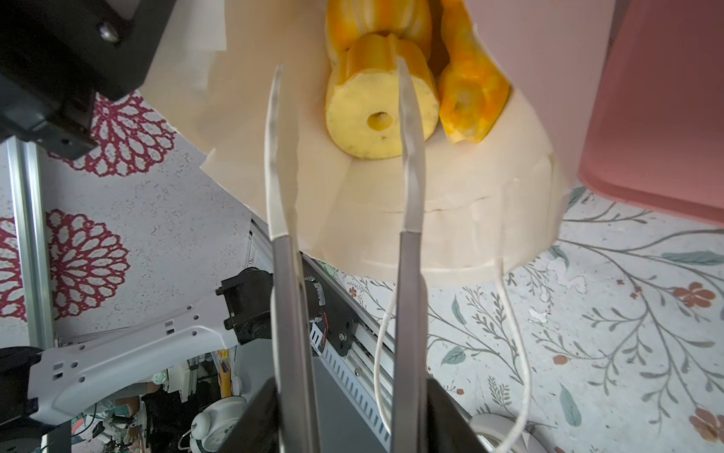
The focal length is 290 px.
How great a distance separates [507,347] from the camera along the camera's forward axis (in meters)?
0.265

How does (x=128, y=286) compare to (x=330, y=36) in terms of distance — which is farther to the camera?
(x=128, y=286)

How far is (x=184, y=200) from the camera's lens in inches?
23.09

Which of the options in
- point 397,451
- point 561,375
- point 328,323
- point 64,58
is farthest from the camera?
point 328,323

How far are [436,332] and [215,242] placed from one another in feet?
1.816

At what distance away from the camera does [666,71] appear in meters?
0.188

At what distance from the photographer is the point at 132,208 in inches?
20.94

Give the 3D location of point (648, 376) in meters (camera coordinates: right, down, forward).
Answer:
(0.194, 0.095, 0.199)

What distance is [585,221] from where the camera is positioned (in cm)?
22.3

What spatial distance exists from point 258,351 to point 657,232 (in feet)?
2.318

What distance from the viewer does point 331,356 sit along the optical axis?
45.9 centimetres

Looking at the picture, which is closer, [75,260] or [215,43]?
[215,43]

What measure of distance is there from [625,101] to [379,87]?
177 millimetres

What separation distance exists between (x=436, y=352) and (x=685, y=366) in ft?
0.614

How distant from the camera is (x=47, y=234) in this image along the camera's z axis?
46.8 cm

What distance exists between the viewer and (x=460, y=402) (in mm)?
299

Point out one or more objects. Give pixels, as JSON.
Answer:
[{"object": "ring loaf", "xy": [358, 127]}, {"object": "paper bag", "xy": [434, 212]}]

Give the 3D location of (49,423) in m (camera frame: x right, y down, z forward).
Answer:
(-0.313, 0.184, 0.273)
